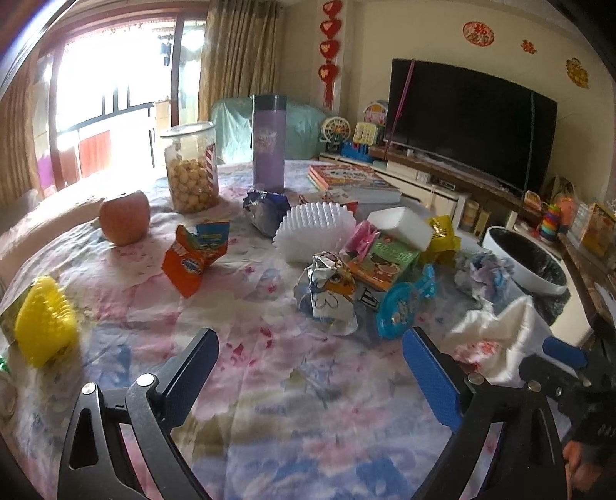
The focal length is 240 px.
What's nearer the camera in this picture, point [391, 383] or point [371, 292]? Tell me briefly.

Going with point [391, 383].

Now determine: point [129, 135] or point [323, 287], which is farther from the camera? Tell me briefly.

Looks like point [129, 135].

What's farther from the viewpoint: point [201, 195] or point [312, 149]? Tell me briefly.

I think point [312, 149].

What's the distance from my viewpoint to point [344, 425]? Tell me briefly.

Depth: 6.1 inches.

